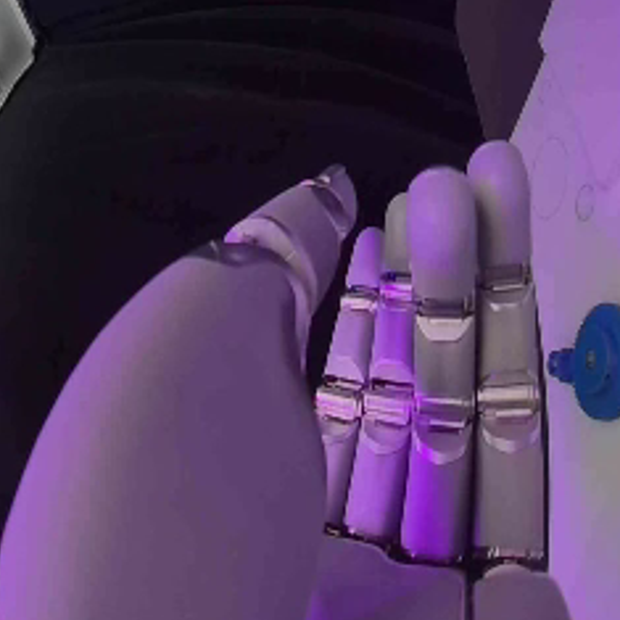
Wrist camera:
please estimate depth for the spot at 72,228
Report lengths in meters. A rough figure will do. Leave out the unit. 0.73
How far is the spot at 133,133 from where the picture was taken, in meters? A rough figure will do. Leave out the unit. 0.82
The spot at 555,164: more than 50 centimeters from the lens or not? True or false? false
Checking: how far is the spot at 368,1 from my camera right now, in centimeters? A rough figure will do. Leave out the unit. 89
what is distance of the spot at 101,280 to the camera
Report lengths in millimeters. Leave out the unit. 676
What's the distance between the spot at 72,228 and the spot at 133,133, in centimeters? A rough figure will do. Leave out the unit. 26
